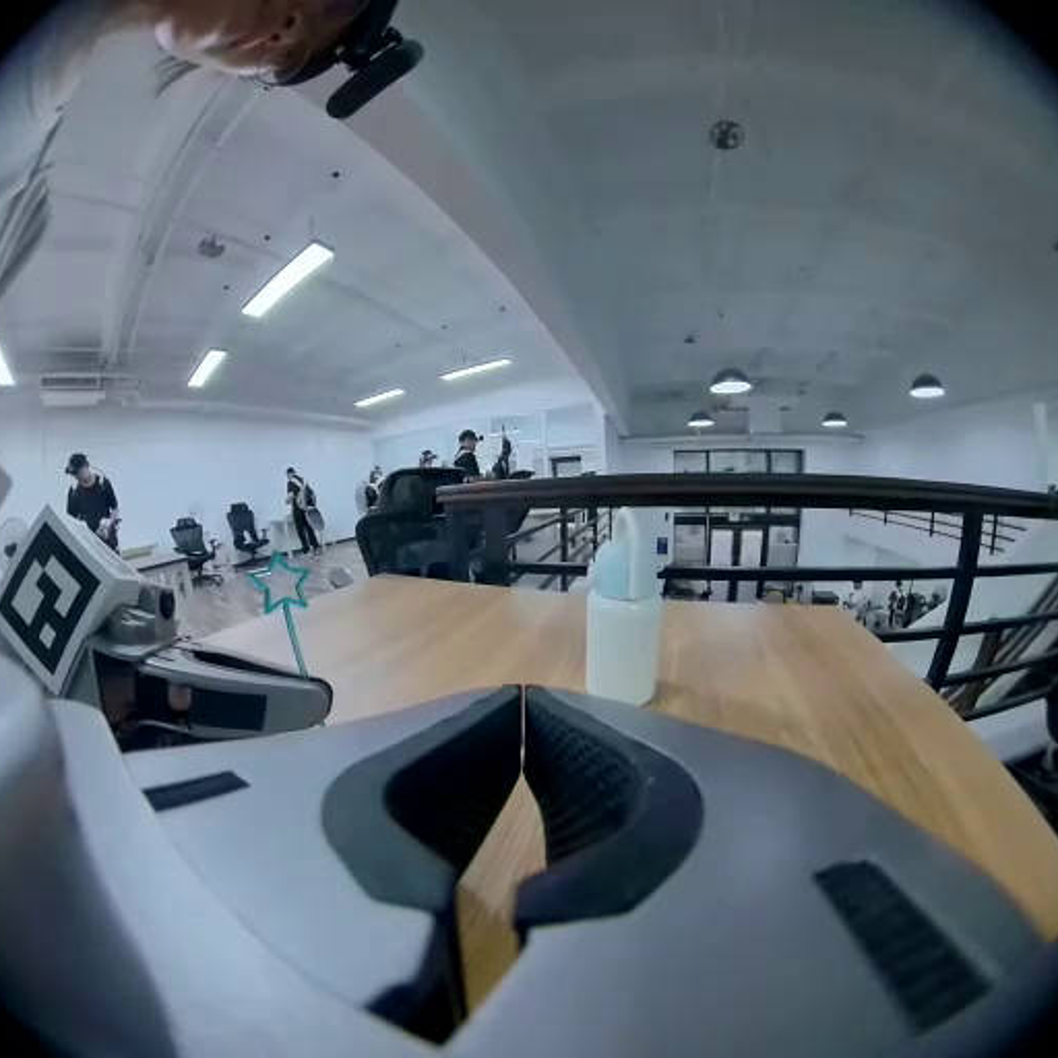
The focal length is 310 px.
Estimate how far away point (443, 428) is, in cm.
514.1
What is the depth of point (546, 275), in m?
1.418
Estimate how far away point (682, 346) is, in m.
4.374
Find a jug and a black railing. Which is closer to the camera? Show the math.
Jug: pixel (620, 620), depth ≈ 29.3 cm
Black railing: pixel (806, 494), depth ≈ 56.2 cm
Depths: 29.3 < 56.2
Closer: jug
